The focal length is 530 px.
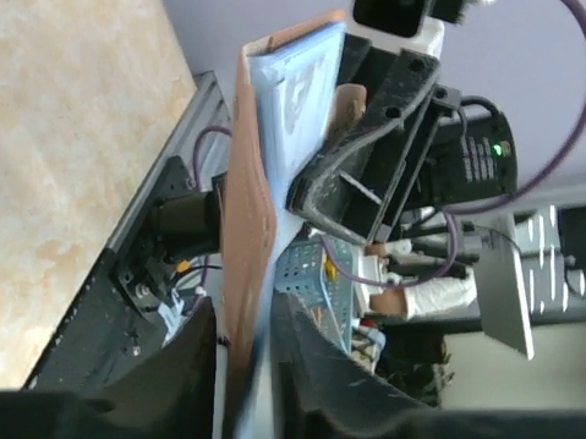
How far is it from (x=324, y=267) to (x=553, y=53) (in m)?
0.451

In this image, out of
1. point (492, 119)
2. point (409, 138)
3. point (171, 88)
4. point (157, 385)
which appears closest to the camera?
point (157, 385)

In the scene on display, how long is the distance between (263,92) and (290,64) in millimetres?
17

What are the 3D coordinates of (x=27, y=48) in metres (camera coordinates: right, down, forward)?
(-0.200, -0.129, 0.385)

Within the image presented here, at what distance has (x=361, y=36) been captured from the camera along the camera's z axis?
0.305m

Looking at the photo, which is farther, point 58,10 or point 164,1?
point 164,1

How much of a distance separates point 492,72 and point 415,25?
0.468 m

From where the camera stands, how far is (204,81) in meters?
0.732

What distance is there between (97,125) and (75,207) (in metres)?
0.089

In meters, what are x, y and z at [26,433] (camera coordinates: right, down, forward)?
(-0.019, 0.015, 0.036)

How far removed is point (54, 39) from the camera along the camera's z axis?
420mm

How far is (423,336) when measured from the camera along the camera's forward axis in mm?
5727

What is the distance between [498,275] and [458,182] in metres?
0.810

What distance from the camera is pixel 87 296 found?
0.404 metres

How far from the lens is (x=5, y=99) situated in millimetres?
355

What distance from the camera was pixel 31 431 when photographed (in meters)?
0.037

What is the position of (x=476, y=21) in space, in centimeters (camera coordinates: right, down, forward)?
(22.5, -24.4, 67.7)

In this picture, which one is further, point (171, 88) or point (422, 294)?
point (422, 294)

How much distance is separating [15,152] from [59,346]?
141mm

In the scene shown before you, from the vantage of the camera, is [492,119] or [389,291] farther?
[389,291]

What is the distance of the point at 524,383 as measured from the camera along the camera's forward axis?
16.239 ft

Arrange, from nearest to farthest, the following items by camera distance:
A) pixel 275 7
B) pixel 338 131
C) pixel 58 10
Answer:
pixel 338 131, pixel 58 10, pixel 275 7

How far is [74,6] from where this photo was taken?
0.454 m
